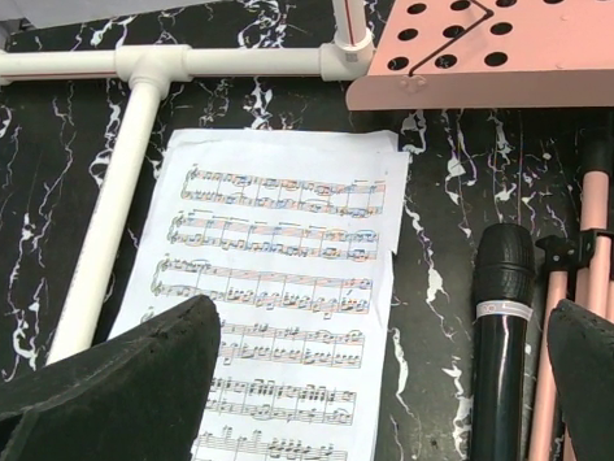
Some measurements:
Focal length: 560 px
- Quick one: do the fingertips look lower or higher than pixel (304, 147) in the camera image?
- Lower
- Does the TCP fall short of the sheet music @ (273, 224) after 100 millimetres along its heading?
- Yes
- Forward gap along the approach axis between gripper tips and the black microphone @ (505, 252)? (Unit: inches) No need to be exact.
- Approx. 7 inches
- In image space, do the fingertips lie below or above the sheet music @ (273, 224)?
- Below
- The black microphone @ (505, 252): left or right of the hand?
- Right
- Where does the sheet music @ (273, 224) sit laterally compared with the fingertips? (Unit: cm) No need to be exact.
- 9 centimetres to the left
